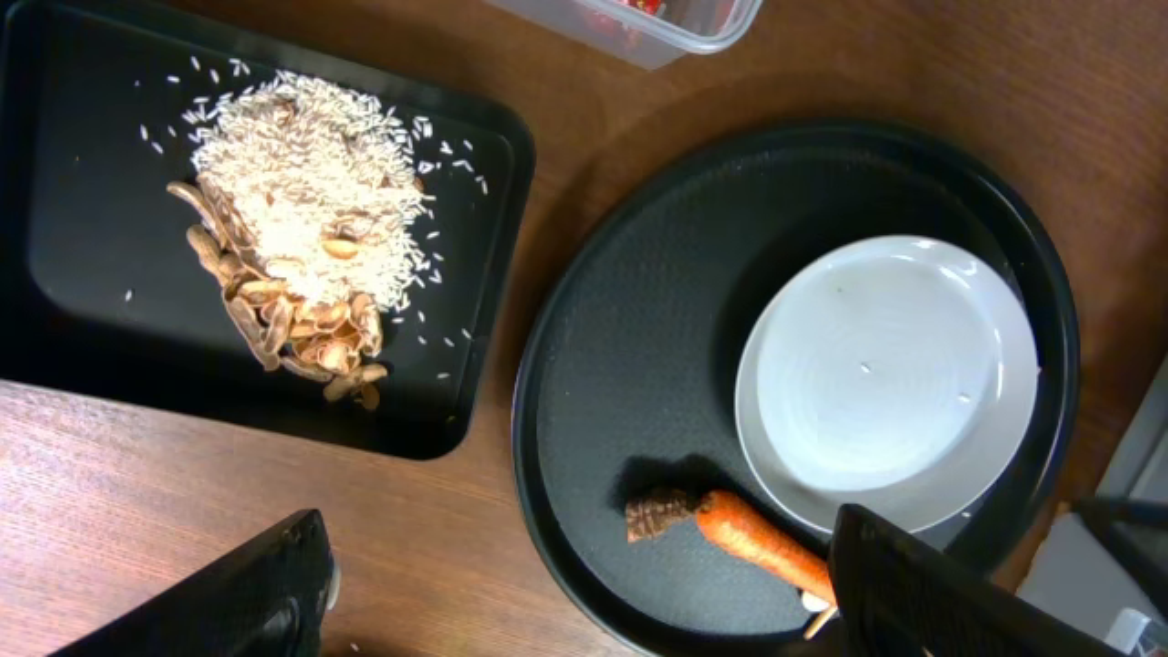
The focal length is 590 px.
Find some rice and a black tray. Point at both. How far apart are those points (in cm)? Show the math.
Rice: pixel (298, 156), depth ~ 30.1 cm
Black tray: pixel (148, 349), depth ~ 32.0 cm
Gap across the image ~ 13.5 cm
Depth gap = 32.0 - 30.1 = 1.9 cm
Distance = sqrt(gap across the image**2 + depth gap**2) = sqrt(13.5**2 + 1.9**2) = 13.6 cm
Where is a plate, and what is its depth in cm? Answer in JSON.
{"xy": [886, 393], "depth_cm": 37.6}
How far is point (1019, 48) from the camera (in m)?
0.350
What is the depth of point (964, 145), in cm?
35.8
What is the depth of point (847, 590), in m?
0.090
